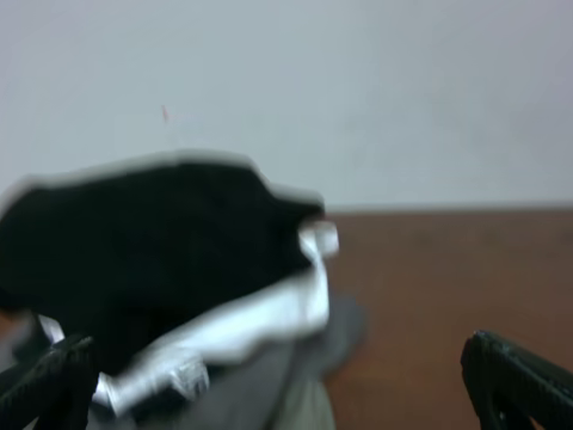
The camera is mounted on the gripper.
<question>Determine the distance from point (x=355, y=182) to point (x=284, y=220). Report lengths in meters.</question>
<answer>0.363m</answer>
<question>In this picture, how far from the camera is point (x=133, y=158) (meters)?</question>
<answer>0.604m</answer>
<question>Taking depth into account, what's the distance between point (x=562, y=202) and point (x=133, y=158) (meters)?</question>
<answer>0.691m</answer>
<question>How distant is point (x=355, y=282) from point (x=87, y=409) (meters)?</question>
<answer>0.383m</answer>
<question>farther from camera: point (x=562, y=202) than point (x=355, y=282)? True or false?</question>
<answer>true</answer>
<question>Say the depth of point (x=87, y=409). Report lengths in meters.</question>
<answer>0.091m</answer>
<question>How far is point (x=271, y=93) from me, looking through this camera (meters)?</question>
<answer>0.562m</answer>
